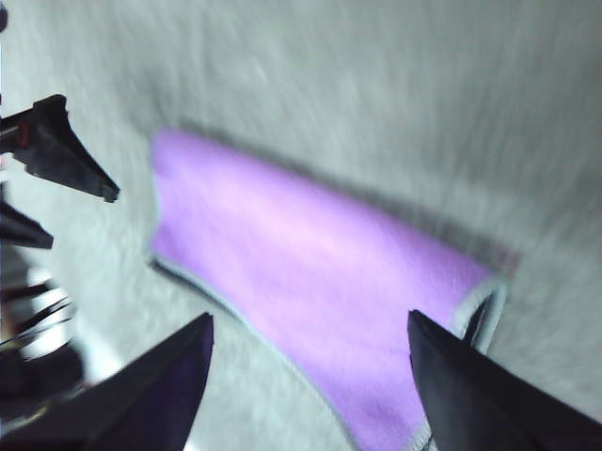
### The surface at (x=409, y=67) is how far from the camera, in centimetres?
17.8

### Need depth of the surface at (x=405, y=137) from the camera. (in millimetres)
186

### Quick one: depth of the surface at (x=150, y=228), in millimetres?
384

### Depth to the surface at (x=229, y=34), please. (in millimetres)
259

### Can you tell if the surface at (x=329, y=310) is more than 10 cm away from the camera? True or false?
true

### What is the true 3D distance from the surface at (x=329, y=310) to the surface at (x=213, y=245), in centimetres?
10.7

